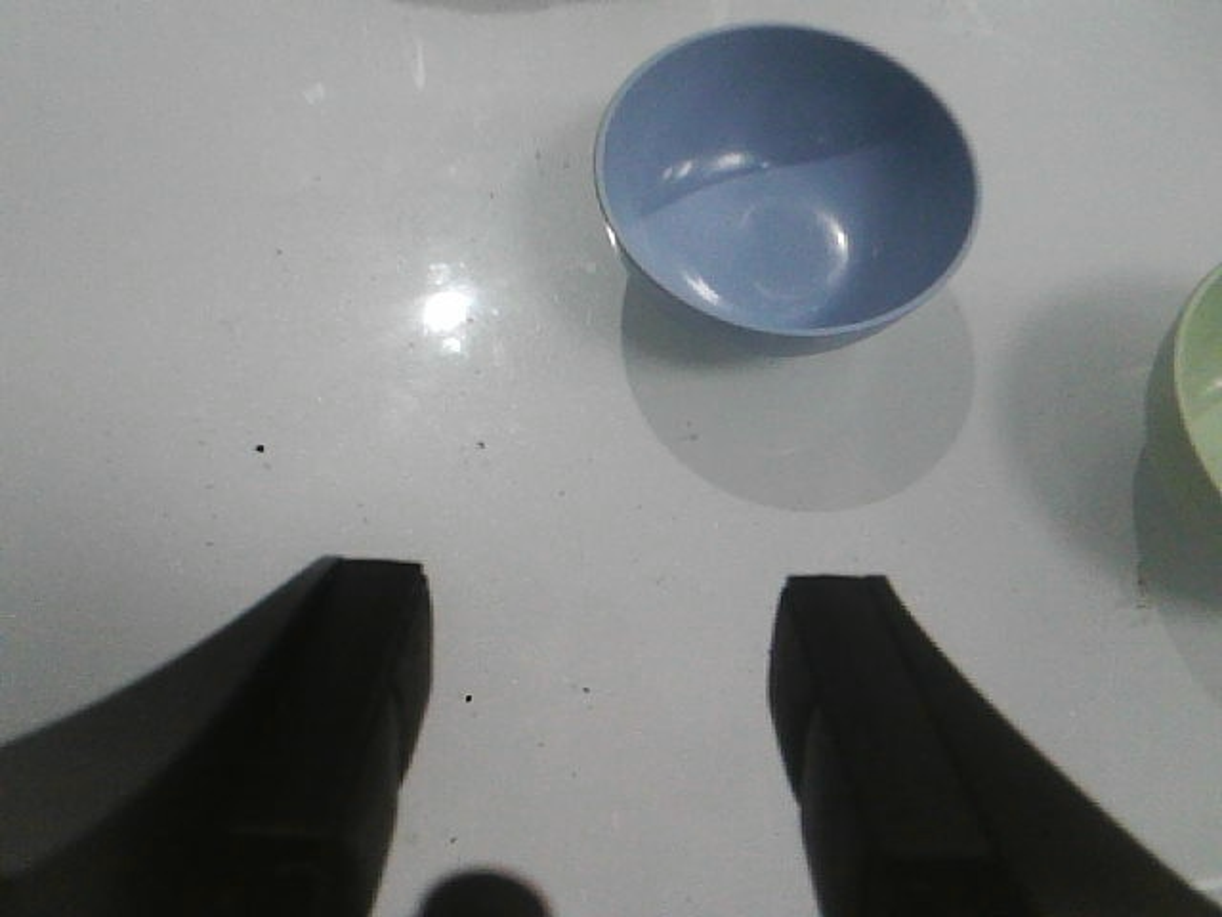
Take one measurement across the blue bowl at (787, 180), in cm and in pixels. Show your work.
Physical size ≈ 13.3 cm
Edge pixels: (604, 119), (967, 240)
Size in pixels = sqrt((967 - 604)^2 + (240 - 119)^2) = 383 px
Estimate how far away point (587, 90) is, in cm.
41.1
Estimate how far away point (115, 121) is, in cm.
39.4
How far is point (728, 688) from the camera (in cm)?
30.9
